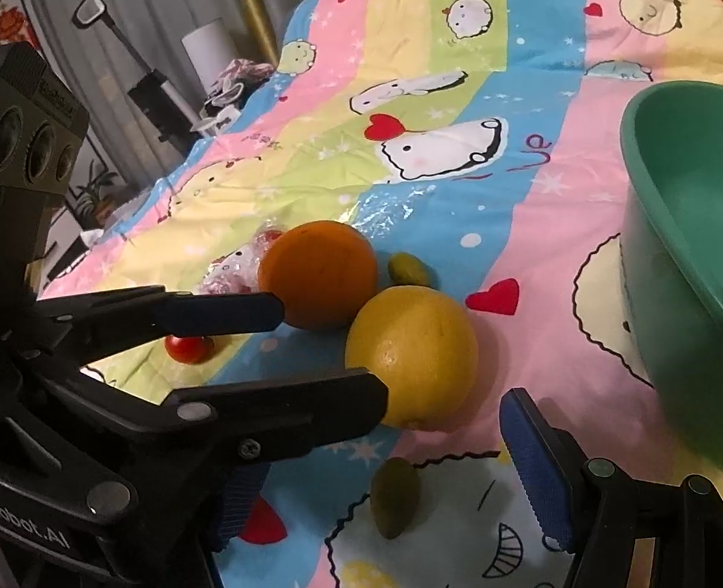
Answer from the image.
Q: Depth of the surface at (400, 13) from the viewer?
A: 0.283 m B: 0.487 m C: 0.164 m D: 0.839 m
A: B
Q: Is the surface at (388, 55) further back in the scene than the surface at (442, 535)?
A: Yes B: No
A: A
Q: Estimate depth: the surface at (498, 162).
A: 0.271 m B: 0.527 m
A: A
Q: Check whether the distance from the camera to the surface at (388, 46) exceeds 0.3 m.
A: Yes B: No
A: A
